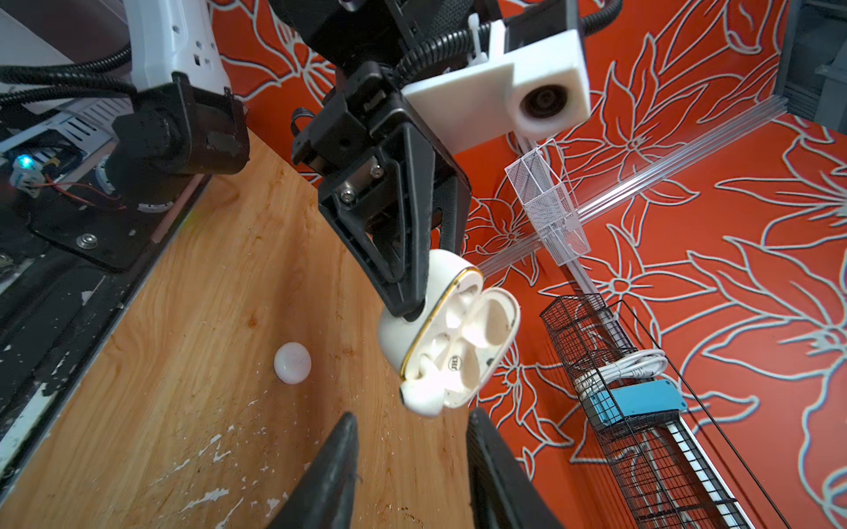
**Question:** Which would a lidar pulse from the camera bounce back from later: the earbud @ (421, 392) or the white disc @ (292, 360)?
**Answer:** the white disc

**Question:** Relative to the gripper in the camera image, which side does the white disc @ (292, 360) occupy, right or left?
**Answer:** left

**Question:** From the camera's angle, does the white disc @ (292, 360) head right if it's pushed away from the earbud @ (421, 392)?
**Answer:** no

